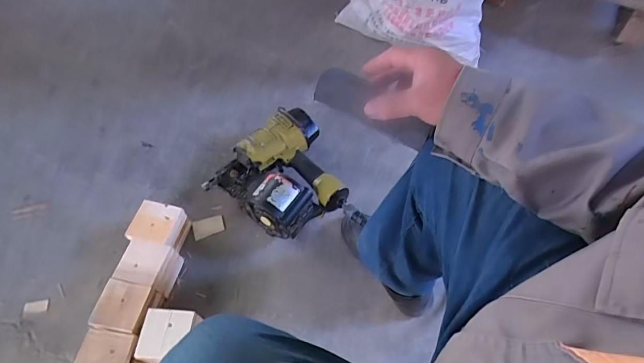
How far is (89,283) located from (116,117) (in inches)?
18.41

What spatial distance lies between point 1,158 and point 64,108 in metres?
0.198

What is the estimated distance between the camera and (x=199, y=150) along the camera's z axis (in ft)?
3.487

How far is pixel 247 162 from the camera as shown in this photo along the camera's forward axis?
93.5 centimetres

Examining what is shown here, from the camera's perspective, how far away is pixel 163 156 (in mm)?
1053

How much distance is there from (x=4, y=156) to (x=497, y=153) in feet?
4.001

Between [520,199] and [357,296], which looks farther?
[357,296]

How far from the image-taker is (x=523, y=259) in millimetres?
396

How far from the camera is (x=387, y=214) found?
69.5 centimetres

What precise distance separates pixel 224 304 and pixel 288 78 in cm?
68.1

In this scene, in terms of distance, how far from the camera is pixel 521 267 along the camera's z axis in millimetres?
394

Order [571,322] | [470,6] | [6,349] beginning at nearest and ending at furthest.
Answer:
[571,322] < [6,349] < [470,6]

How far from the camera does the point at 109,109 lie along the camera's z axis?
1114 mm

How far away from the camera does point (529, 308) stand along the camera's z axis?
0.883ft

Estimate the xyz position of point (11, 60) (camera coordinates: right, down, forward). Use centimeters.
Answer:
(-92.4, -35.8, 124.6)

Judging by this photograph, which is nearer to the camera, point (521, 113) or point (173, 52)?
point (521, 113)

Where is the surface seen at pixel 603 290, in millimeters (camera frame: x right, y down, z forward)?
(180, 70, 241)

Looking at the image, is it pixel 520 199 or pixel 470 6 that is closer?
pixel 520 199

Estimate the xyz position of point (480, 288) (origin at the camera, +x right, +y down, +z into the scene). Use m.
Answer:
(0.170, 0.114, 0.408)

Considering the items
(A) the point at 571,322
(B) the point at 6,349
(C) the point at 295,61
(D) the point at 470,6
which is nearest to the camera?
(A) the point at 571,322

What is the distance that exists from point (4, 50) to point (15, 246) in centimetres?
67.7

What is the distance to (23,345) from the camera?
0.818 m

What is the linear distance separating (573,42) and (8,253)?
167.7 centimetres
